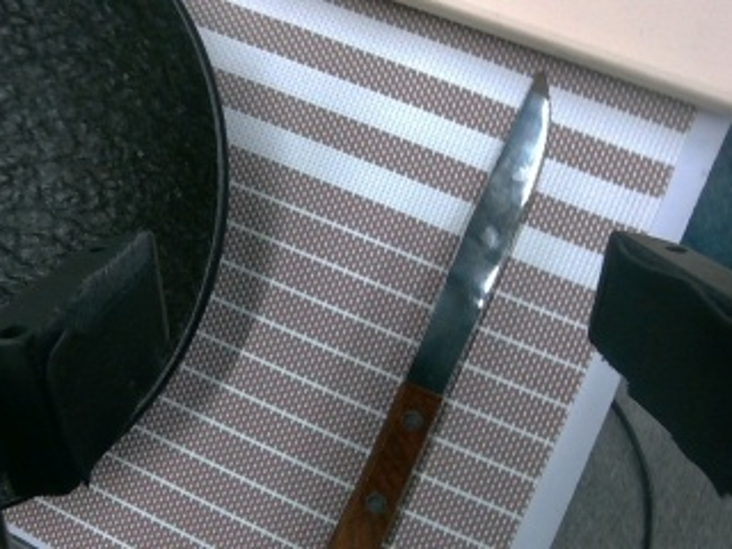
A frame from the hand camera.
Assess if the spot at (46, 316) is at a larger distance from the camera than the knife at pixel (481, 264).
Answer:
No
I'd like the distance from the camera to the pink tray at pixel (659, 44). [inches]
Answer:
About 6.2in.
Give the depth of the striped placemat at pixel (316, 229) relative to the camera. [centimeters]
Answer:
Maybe 16.4cm.
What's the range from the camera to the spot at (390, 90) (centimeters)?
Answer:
That's 16.4cm.
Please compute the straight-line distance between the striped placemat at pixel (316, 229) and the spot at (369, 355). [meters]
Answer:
Straight line: 0.045m.
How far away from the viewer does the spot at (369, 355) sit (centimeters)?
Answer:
Depth: 16.2cm.
